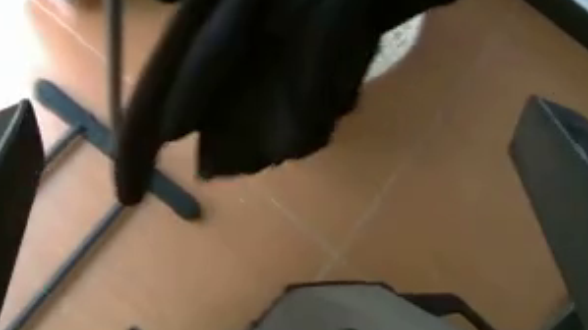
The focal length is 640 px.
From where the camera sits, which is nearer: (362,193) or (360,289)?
(360,289)

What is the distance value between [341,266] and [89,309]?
0.497m

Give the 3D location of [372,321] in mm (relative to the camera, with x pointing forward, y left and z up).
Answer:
(1011, -116, -238)

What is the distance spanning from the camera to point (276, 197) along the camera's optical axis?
132.4 centimetres

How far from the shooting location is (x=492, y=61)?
1.559 m

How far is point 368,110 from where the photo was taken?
1436 mm

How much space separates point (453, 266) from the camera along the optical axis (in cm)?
138.8

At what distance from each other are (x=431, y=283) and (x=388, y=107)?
0.389 metres

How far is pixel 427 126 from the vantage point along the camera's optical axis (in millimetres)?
1462

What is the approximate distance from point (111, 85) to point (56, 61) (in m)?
0.418

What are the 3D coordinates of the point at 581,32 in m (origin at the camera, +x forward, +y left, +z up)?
(1.615, -0.685, 0.322)

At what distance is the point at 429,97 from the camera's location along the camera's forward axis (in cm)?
148.4

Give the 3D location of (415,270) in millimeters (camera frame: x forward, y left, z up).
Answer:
(1363, -244, -214)

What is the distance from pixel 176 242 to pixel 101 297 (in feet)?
0.567

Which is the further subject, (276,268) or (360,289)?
(276,268)

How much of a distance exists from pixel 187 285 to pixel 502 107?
0.827m

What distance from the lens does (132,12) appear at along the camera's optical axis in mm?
1359

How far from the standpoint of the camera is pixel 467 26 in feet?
5.143

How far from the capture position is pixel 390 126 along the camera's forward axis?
4.710 feet

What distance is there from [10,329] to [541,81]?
127.8cm
